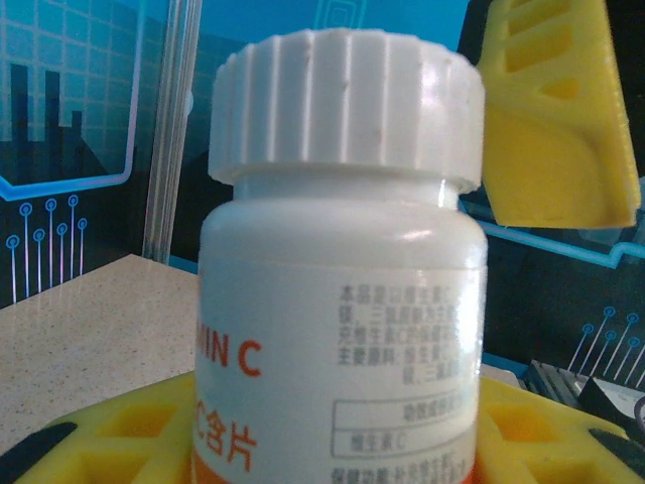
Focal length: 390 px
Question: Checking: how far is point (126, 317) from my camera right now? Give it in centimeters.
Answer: about 53.9cm

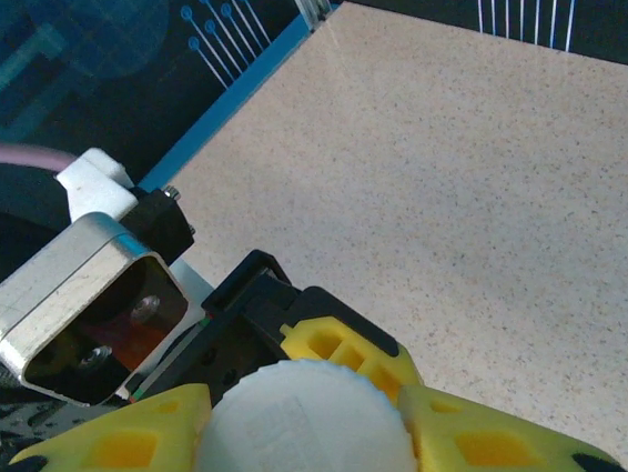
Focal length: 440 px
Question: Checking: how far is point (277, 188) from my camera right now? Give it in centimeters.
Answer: about 57.6cm

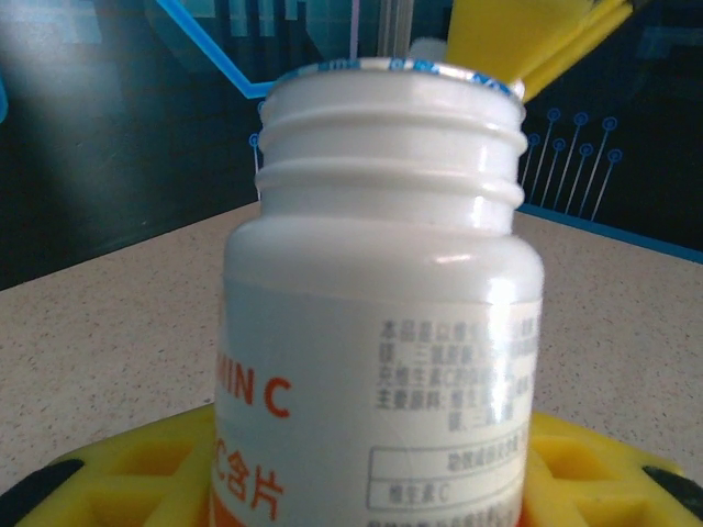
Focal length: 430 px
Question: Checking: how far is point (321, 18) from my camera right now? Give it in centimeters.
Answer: about 59.1cm

